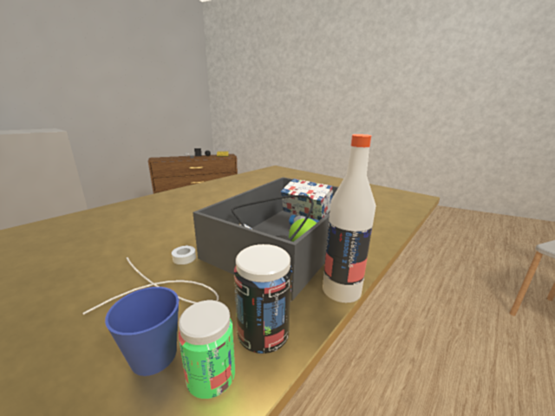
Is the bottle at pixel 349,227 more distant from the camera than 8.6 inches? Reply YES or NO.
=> YES
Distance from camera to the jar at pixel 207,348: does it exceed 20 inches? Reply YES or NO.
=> NO
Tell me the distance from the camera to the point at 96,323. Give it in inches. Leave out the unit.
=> 17.0
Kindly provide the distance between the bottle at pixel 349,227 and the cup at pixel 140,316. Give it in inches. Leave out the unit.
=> 13.8
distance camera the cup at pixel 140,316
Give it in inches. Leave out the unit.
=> 15.2
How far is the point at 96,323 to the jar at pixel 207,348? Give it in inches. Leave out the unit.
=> 10.4
